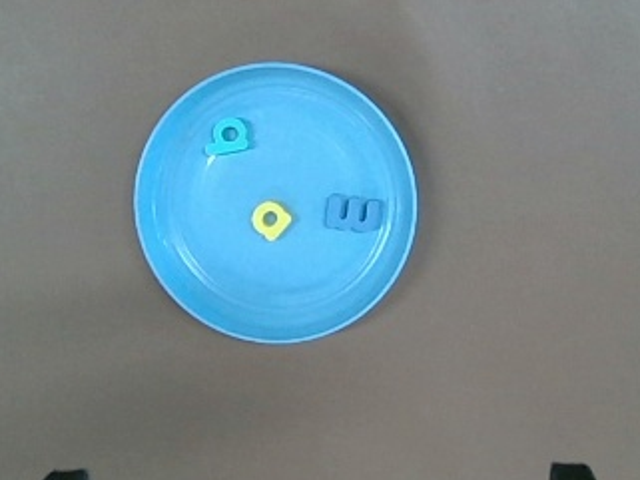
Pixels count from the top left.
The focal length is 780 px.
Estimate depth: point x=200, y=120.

Around 550 mm.

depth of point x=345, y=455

Close to 595 mm.

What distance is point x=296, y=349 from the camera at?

That's 584 mm.

